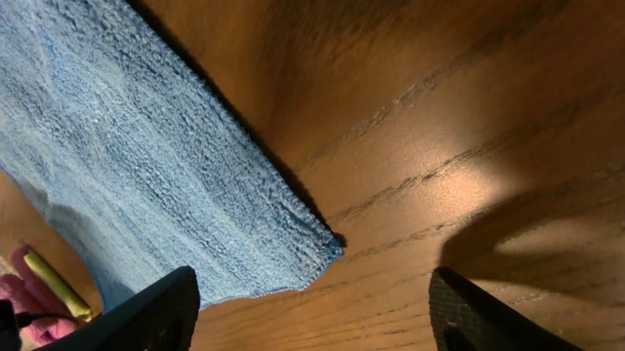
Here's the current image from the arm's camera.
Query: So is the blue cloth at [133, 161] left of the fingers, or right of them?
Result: Left.
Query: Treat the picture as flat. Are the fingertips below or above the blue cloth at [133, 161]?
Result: Below.
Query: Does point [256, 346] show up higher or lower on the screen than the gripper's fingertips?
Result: Lower.
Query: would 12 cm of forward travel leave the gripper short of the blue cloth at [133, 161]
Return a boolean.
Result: False
